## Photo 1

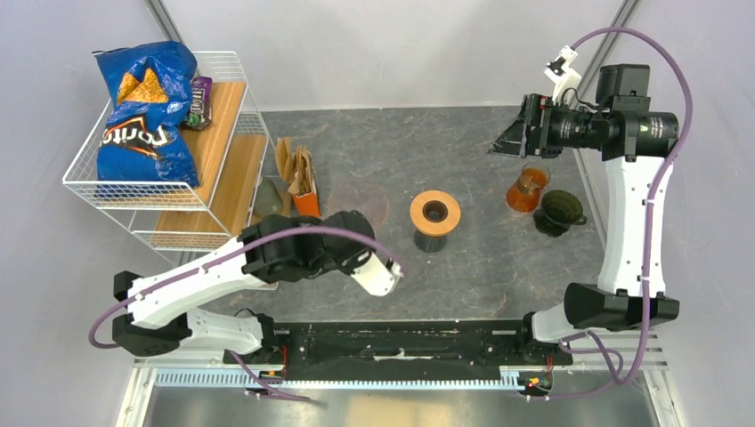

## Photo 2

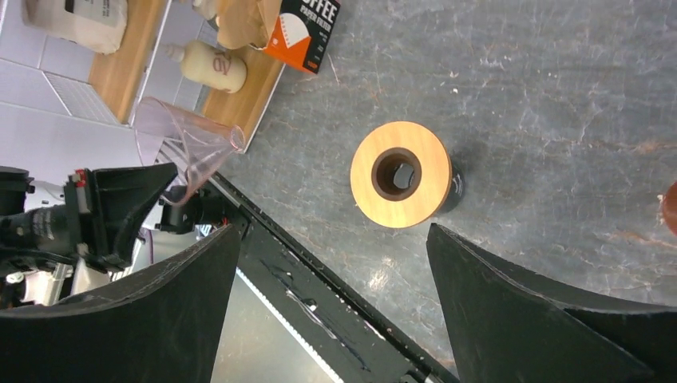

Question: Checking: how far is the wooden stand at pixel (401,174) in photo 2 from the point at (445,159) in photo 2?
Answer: approx 6.7 centimetres

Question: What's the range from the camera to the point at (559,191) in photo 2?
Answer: Roughly 42.0 centimetres.

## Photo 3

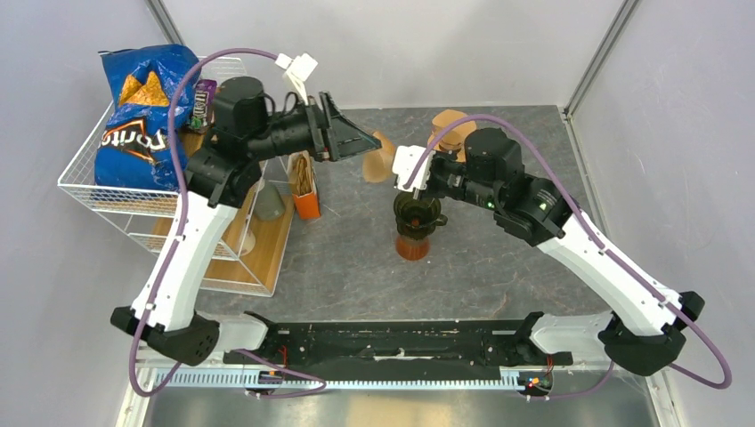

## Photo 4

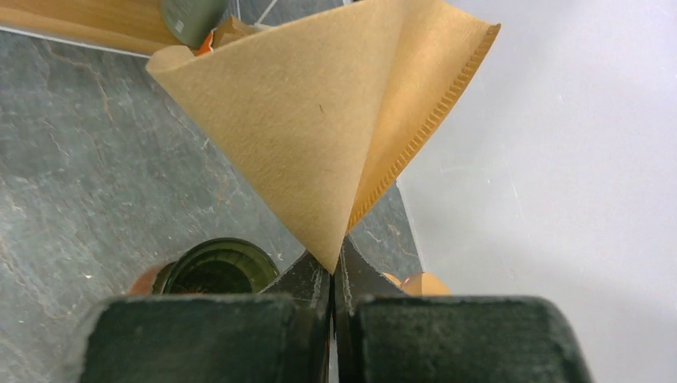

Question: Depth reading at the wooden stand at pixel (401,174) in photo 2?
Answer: I'd say 41.4 centimetres.

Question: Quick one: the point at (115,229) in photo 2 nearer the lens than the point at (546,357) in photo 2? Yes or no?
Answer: No

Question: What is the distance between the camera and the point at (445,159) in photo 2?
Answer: Maybe 35.9 centimetres.

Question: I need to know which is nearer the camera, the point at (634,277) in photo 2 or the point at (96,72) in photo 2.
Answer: the point at (634,277) in photo 2

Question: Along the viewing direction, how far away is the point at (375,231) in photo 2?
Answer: Roughly 55.9 centimetres.

